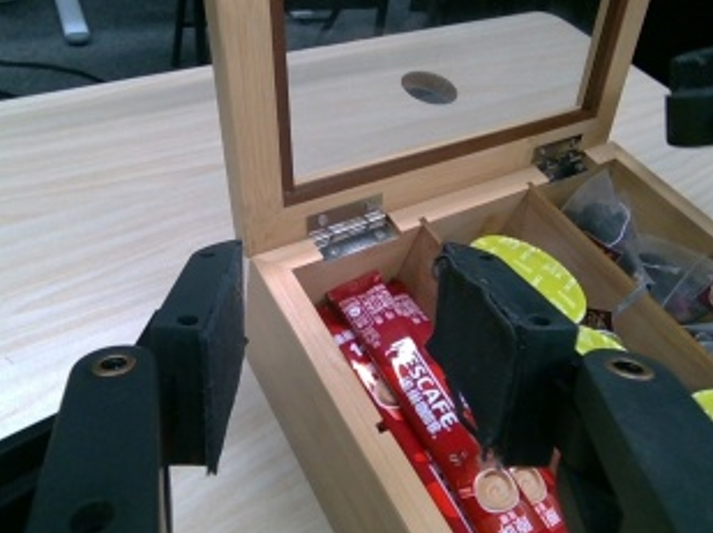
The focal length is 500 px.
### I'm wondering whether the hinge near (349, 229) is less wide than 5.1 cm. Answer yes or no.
Yes.

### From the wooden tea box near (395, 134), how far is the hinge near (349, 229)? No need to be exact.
5 cm.

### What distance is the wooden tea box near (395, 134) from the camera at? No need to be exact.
22 cm.

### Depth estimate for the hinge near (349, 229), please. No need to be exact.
21 cm.

